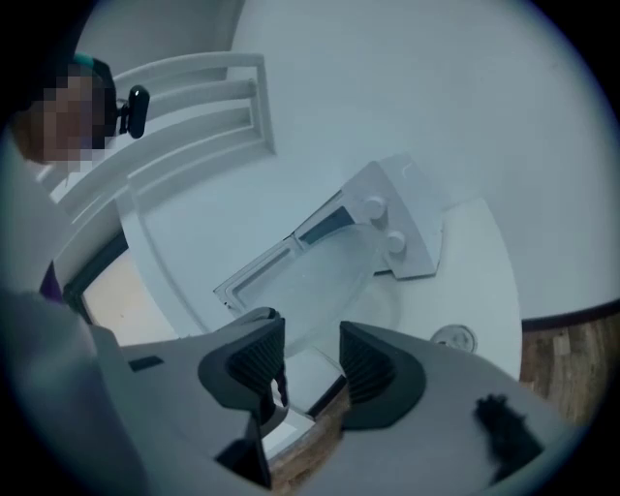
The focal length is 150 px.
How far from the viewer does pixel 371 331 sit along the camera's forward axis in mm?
82

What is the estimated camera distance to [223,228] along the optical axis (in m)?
0.686

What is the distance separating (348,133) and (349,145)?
0.055 meters

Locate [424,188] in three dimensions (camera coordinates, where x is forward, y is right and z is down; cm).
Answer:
(31.8, 30.0, -15.8)

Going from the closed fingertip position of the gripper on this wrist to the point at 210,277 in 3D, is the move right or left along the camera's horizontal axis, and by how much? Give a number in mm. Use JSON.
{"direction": "left", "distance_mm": 478}

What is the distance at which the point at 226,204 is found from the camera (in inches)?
28.23

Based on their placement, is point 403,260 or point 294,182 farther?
point 294,182

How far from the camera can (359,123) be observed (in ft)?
1.533

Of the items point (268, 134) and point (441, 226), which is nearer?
point (441, 226)

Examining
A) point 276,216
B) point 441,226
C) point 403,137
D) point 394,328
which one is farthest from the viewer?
point 276,216

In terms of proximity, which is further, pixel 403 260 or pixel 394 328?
pixel 403 260

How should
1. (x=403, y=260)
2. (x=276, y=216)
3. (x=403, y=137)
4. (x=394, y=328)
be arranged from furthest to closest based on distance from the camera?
(x=276, y=216)
(x=403, y=137)
(x=403, y=260)
(x=394, y=328)

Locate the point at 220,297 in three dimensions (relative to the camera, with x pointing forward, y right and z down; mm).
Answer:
(410, -293, 160)

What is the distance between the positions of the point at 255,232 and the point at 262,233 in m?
0.038

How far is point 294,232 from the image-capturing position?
1.824ft

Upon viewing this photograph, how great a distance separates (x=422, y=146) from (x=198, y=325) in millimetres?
1141

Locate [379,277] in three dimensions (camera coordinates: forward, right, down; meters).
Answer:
(0.386, 0.188, 0.084)

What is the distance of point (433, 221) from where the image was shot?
0.283m

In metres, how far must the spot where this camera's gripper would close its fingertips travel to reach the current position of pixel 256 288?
0.420

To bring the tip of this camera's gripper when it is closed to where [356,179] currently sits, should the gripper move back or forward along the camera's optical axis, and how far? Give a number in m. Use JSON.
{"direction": "forward", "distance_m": 0.136}

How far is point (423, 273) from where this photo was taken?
0.816 ft

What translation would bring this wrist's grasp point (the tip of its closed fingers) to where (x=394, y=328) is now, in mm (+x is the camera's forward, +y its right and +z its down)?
(113, 153, 90)

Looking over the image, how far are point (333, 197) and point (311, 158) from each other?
1.811ft

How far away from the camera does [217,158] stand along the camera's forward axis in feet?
2.454

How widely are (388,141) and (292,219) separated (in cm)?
63.0

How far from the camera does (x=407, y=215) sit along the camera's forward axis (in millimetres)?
217

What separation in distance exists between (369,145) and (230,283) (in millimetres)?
731
